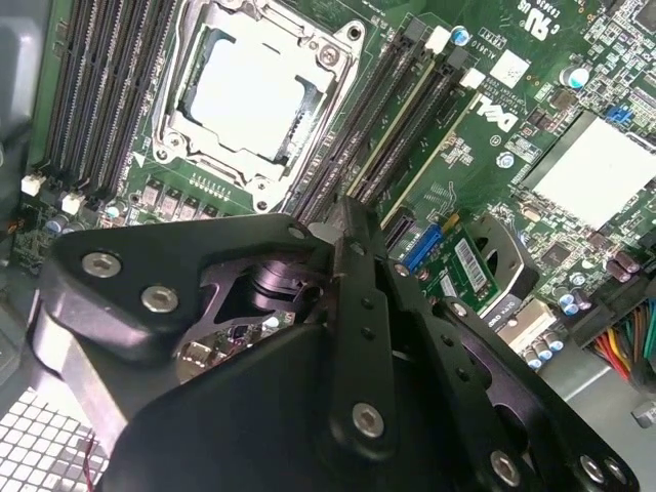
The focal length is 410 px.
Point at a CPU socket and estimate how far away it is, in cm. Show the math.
Pixel: (258, 81)
Opposite edges: (163, 78), (329, 122)
Size in the image = sqrt((329 - 163)**2 + (122 - 78)**2) = 172 px
Actual size ~ 7.8 cm
Distance from the camera = focal length * actual size / size in the image = 410 * 7.8 / 172 = 18.6 cm
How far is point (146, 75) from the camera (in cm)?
18.4
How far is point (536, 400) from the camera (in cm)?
9.8
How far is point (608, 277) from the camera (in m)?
0.23
